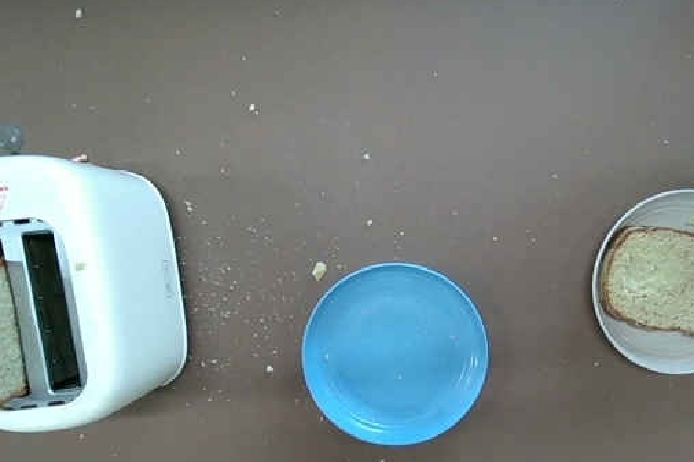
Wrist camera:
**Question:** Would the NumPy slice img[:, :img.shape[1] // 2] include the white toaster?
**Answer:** yes

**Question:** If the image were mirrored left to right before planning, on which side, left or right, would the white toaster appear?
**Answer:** right

